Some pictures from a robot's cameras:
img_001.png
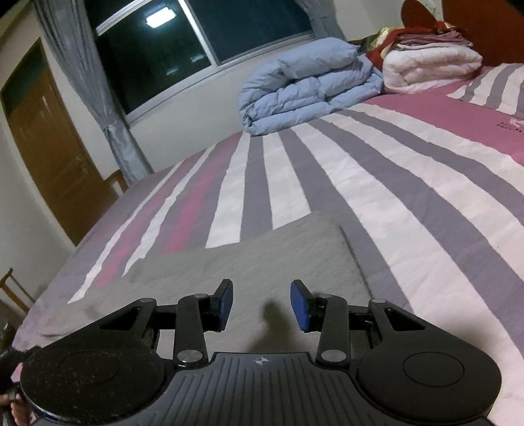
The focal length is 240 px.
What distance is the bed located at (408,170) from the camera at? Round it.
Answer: 28 cm.
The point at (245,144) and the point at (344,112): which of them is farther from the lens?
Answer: The point at (245,144).
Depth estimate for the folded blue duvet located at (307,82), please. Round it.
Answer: 71 cm.
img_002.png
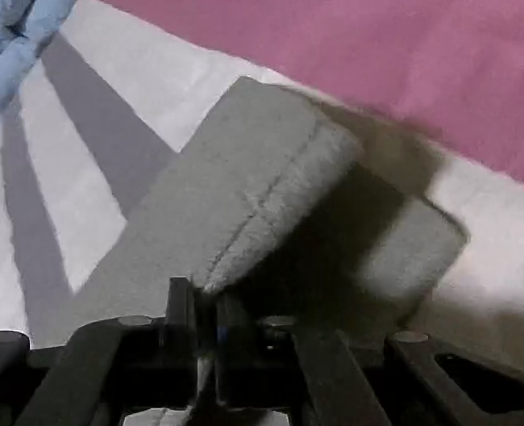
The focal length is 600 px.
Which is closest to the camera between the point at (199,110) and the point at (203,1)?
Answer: The point at (199,110).
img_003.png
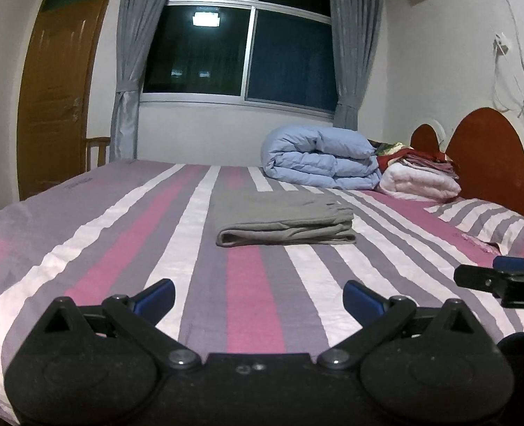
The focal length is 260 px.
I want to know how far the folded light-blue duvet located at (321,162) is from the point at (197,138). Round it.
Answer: 108 cm.
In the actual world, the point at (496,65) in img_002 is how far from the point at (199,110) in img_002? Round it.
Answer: 18 cm.
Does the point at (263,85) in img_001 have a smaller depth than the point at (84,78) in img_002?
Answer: No.
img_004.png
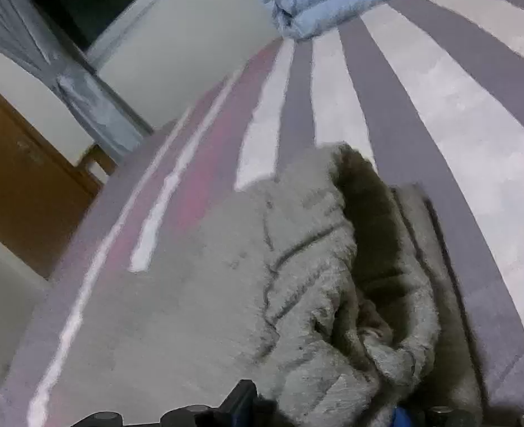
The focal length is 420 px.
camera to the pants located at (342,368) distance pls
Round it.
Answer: 11 cm.
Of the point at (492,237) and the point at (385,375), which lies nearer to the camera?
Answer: The point at (385,375).
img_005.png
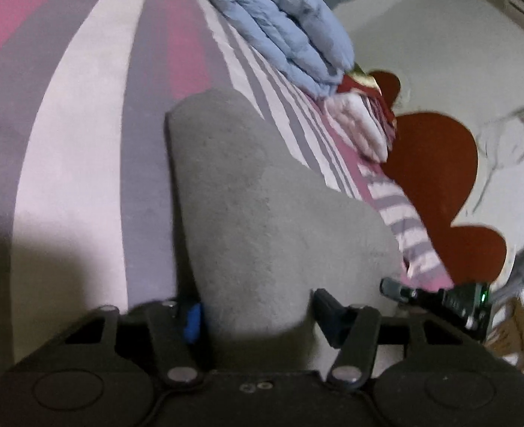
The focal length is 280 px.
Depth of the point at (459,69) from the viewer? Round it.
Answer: 113 cm.
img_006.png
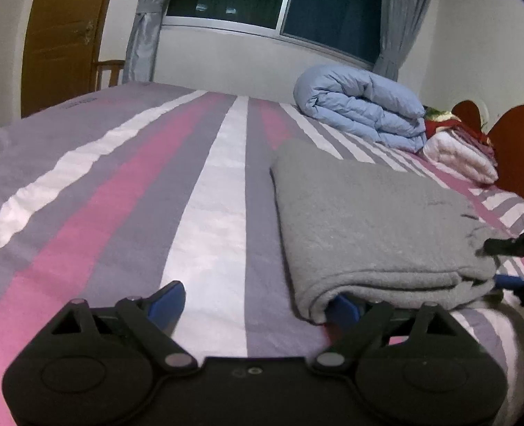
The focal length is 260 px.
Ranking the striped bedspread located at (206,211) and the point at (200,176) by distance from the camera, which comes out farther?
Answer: The point at (200,176).
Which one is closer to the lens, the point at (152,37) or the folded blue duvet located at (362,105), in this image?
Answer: The folded blue duvet located at (362,105).
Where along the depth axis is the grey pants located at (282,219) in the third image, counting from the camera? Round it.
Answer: 46 cm.
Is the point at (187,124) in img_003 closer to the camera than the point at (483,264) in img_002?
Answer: No.
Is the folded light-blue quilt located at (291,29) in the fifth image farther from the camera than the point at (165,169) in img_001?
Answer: No.
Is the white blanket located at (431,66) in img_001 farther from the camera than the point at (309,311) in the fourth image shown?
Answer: Yes.
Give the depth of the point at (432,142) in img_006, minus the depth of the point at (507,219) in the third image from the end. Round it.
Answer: 69 cm.
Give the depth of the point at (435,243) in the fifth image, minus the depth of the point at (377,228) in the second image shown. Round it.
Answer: 90 cm.
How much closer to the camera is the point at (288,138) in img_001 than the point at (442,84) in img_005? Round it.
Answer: 55 cm.
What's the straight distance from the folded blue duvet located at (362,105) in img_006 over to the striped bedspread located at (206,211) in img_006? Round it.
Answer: 86 cm.
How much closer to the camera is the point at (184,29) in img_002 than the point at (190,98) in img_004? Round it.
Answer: 136 cm.
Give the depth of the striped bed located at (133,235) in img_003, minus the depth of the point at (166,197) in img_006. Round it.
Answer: 19 cm.
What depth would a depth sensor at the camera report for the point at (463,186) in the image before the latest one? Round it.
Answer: 104 cm.
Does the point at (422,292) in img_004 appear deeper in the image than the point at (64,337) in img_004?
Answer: No.
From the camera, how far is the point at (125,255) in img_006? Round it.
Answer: 16 cm.
